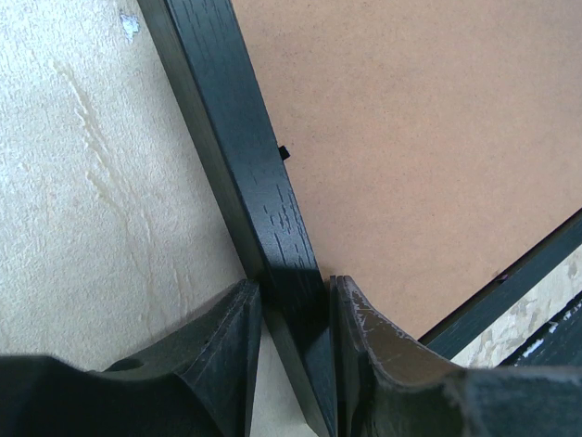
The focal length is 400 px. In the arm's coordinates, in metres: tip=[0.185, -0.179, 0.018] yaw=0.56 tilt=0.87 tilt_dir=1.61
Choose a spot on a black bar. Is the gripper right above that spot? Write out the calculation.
Black bar: at (190, 17)
Where the gripper would land: (297, 285)
Error right in the picture ≈ -0.040 m
Error up in the picture ≈ 0.084 m
Picture right, in the arm's axes = (cos(yaw), sin(yaw)) = (cos(0.56), sin(0.56)) = (0.847, 0.531)
Picture up, in the arm's axes = (-sin(yaw), cos(yaw)) = (-0.531, 0.847)
Move = error right × picture right + error up × picture up = -0.040 × (0.847, 0.531) + 0.084 × (-0.531, 0.847) = (-0.078, 0.050) m
Target = tip + move = (0.185, -0.179) + (-0.078, 0.050) = (0.107, -0.129) m
Distance to move = √((-0.078)² + 0.050²) = 0.093 m
Lined up (within 0.02 m)? 0.093 ≥ 0.02, so no
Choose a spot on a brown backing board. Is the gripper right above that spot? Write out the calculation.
Brown backing board: at (466, 107)
Where the gripper would land: (297, 285)
Error right in the picture ≈ 0.086 m
Error up in the picture ≈ 0.072 m
Picture right, in the arm's axes = (cos(yaw), sin(yaw)) = (cos(0.56), sin(0.56)) = (0.847, 0.531)
Picture up, in the arm's axes = (-sin(yaw), cos(yaw)) = (-0.531, 0.847)
Move = error right × picture right + error up × picture up = 0.086 × (0.847, 0.531) + 0.072 × (-0.531, 0.847) = (0.035, 0.107) m
Target = tip + move = (0.185, -0.179) + (0.035, 0.107) = (0.220, -0.072) m
Distance to move = √(0.035² + 0.107²) = 0.113 m
Lined up (within 0.02 m)? 0.113 ≥ 0.02, so no
